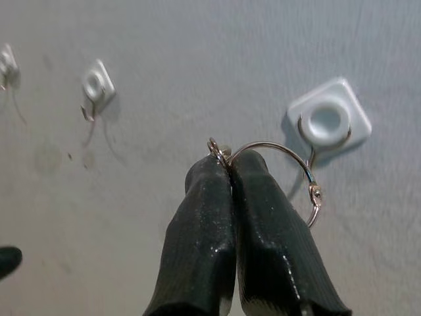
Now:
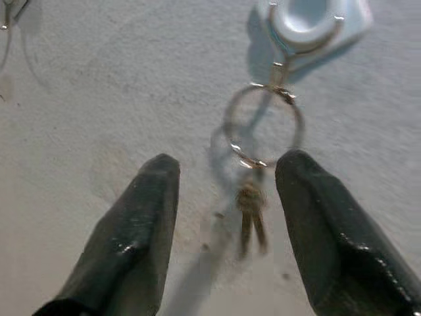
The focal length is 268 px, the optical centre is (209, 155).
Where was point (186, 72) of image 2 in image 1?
hidden
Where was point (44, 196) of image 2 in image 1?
[119, 243]
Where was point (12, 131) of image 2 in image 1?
[93, 192]
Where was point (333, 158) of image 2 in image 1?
[355, 222]
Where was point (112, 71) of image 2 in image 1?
[177, 152]
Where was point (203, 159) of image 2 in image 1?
hidden
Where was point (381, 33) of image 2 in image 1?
[379, 138]
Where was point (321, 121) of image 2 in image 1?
[344, 195]
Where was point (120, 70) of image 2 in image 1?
[184, 151]
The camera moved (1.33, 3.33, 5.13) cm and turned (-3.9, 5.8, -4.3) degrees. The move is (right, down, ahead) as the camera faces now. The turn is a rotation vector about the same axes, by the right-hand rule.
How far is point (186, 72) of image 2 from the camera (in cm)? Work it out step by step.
Match in image 1: hidden, so can't triangulate
Estimated depth ~ 14.6 cm
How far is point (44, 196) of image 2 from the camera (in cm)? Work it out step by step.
Match in image 1: (119, 243)
Lens distortion: small
Corrected for the turn = (119, 243) rotated by (3.9, -5.8, 4.3) degrees = (84, 218)
Parallax in x = 84 - 44 = 40 px
Pixels from centre = 84 - 209 = -125 px
Depth = (focal length * move right - pixels from centre * move ahead) / parallax = (268 * 1.33 - (-125) * 5.13) / 40 = (356.44 - (-641.25)) / 40 = 997.69 / 40 = 24.9 cm
